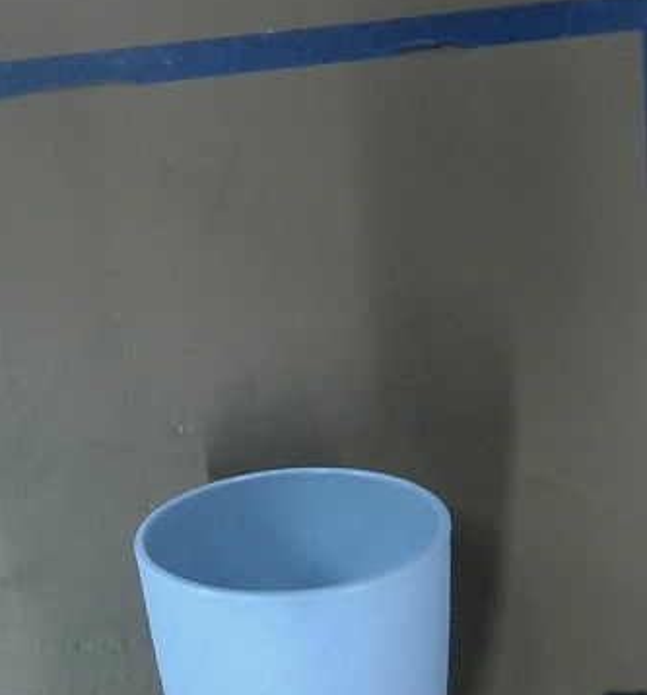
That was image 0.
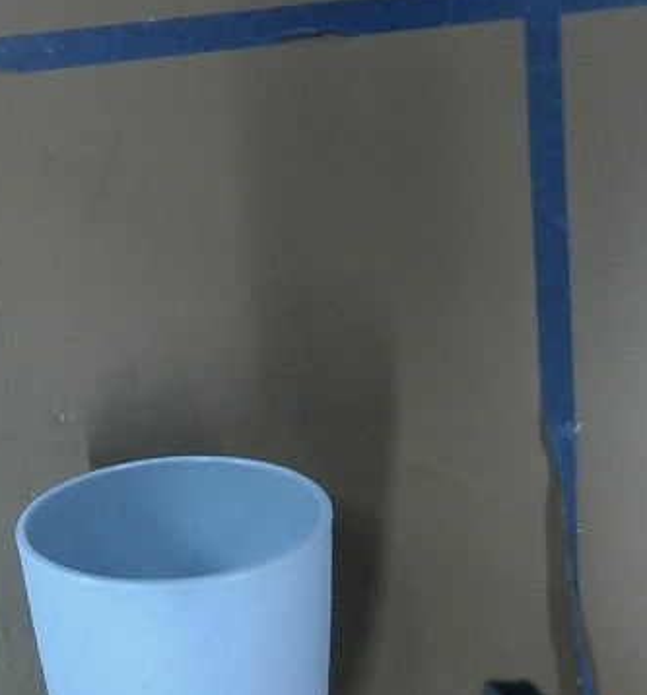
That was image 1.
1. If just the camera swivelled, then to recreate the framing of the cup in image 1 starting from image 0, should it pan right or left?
right
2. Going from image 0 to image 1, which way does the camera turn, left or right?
right
